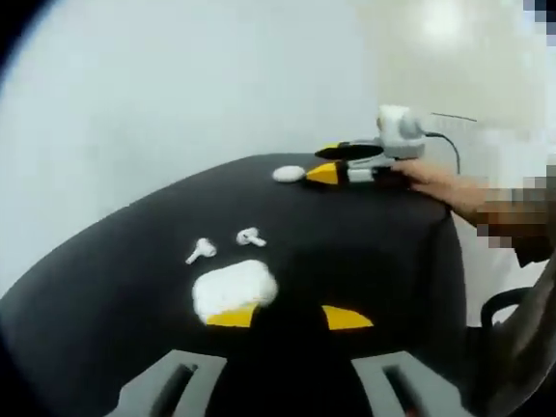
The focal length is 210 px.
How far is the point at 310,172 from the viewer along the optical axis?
31.0cm

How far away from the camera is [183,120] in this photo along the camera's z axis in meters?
0.573

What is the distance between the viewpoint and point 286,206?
293mm

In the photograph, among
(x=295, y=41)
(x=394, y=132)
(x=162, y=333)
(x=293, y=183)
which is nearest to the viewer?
(x=162, y=333)

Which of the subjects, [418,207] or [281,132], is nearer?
[418,207]

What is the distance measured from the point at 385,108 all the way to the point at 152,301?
1.161 feet

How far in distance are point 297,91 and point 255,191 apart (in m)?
0.486

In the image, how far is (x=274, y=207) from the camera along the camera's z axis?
29.5cm

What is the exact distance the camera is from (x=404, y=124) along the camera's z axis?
212 millimetres

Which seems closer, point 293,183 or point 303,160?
point 293,183

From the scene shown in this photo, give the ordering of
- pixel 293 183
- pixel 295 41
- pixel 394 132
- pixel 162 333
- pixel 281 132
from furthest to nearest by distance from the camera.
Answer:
pixel 281 132 → pixel 295 41 → pixel 293 183 → pixel 394 132 → pixel 162 333

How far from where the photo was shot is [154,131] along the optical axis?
1.654 ft

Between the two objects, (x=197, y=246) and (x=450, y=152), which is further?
(x=450, y=152)

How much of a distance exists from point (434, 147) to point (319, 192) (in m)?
0.440

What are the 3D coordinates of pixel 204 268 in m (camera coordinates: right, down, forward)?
(-0.071, 0.057, 0.180)

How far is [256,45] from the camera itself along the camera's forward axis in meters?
0.637

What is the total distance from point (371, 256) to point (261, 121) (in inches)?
29.92

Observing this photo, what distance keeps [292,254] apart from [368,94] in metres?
0.574

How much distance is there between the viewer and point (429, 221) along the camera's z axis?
0.199 meters

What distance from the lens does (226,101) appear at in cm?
68.4

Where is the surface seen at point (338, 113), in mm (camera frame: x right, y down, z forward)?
(193, -313, 599)

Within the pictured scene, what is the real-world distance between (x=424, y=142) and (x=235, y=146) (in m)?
0.685

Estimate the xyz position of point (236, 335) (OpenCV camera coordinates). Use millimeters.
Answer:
(-19, 55, 76)
